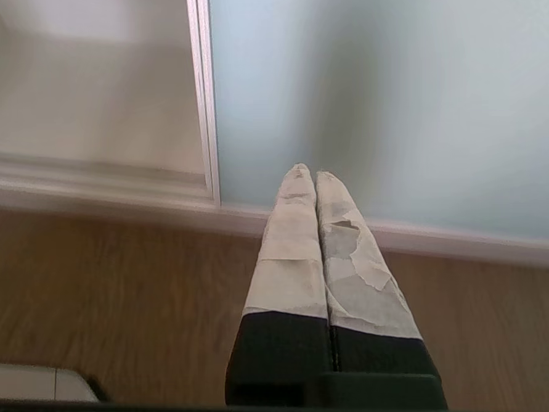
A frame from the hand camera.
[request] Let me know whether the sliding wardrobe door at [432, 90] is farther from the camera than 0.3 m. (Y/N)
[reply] Y.
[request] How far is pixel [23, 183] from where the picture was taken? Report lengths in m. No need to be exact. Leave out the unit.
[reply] 0.87
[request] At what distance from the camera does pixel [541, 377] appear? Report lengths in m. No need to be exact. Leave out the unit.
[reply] 0.78
